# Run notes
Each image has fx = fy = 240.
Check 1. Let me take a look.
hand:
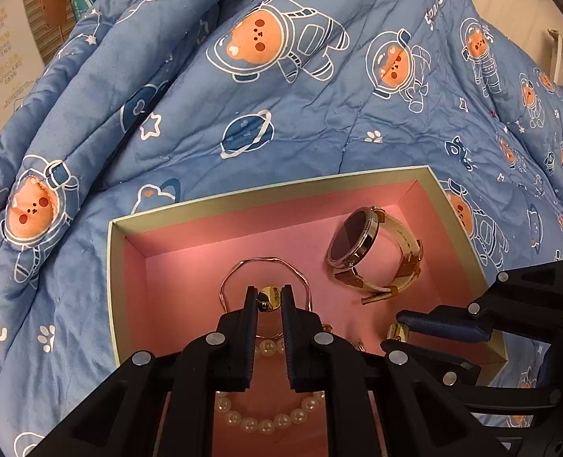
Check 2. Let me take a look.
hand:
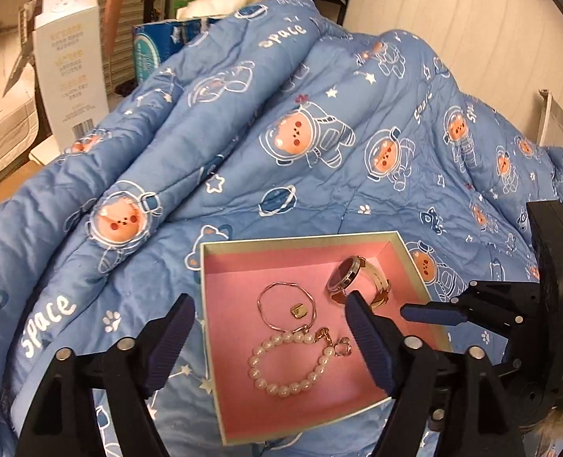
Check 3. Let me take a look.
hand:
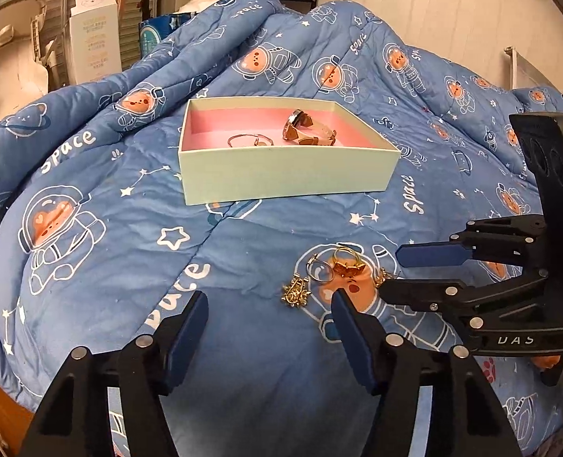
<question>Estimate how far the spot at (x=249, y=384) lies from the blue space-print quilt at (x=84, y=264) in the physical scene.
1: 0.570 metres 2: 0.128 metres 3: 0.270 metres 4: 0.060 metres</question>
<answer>2</answer>
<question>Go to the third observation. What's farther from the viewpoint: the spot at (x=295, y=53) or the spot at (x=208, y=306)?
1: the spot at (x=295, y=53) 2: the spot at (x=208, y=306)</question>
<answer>1</answer>
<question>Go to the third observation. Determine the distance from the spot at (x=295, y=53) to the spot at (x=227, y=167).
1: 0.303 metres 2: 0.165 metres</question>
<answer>1</answer>
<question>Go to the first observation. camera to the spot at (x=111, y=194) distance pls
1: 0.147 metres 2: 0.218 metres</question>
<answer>1</answer>
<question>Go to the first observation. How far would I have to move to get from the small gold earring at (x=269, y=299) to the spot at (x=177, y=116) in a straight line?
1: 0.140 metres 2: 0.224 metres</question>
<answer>1</answer>
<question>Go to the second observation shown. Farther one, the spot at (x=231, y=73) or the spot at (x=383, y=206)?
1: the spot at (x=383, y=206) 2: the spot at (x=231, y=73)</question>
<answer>1</answer>
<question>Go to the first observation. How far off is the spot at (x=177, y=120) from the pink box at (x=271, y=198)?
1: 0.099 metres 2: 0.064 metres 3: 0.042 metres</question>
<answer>1</answer>
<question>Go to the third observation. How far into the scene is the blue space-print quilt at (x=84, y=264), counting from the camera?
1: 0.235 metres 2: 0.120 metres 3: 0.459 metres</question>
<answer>2</answer>
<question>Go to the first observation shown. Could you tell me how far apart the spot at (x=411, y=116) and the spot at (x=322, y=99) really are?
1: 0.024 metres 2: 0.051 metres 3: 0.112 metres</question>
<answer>3</answer>
